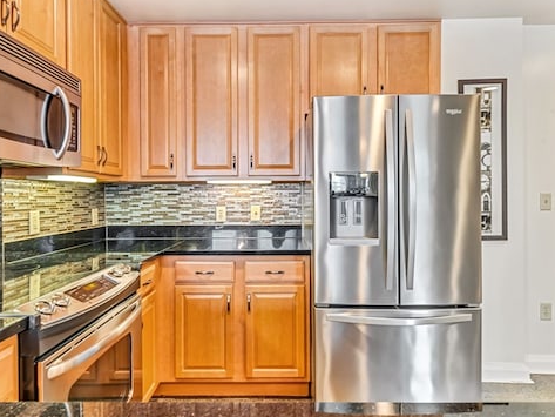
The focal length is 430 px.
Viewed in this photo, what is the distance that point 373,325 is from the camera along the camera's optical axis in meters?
2.23

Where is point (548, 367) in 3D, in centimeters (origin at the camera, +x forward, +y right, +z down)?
(300, 184, 107)

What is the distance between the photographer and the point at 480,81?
2777 mm

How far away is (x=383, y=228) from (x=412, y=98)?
67 centimetres

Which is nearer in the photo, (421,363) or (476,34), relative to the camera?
(421,363)

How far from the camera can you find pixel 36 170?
6.23 feet

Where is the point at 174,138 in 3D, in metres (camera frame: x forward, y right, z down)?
(2.81, -0.68, -0.46)

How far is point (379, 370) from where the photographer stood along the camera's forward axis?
7.35 feet

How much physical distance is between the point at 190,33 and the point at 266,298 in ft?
5.74

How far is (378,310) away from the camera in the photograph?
7.32 ft

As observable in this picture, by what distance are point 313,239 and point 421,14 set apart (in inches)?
62.2

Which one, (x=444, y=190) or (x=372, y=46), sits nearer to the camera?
(x=444, y=190)

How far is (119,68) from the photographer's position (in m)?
2.67

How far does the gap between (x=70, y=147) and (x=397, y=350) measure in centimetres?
184

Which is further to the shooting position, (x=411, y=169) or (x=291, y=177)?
(x=291, y=177)

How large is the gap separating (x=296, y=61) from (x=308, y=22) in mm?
255

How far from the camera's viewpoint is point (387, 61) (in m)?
2.77

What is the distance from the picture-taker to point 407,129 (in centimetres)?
217

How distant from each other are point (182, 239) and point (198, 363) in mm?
904

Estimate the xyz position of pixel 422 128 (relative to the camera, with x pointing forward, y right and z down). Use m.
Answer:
(2.20, 0.73, -0.40)

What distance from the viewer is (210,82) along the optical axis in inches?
110
